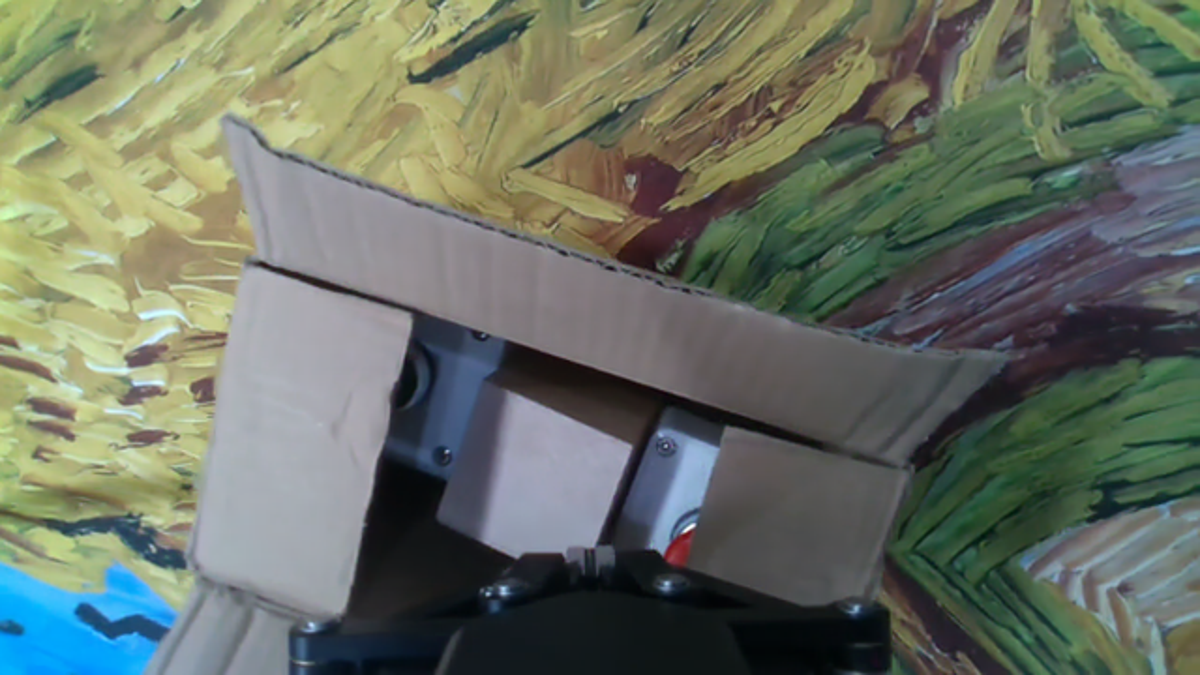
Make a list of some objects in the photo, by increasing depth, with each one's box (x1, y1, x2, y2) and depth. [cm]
- open cardboard box: [148, 120, 1001, 675], 26.6 cm
- white metal device: [613, 407, 724, 553], 31.2 cm
- white metal device: [384, 315, 506, 478], 31.6 cm

